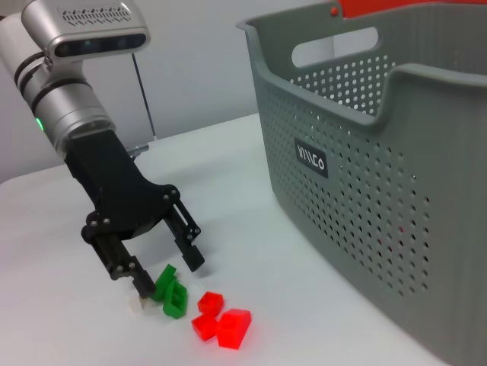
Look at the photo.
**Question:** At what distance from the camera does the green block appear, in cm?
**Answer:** ~39.0 centimetres.

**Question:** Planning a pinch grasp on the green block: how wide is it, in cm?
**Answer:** ~2.0 centimetres.

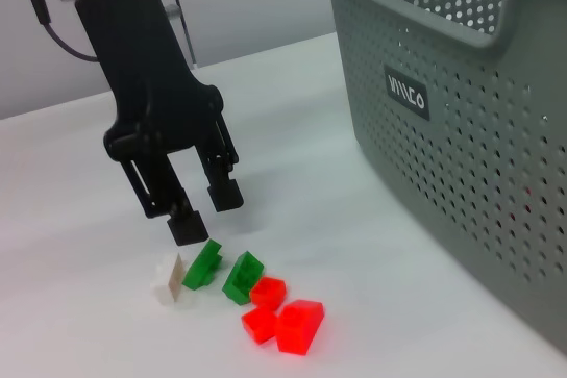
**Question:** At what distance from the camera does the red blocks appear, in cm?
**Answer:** ~35.2 centimetres.

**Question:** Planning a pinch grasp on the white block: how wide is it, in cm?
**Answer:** ~1.8 centimetres.

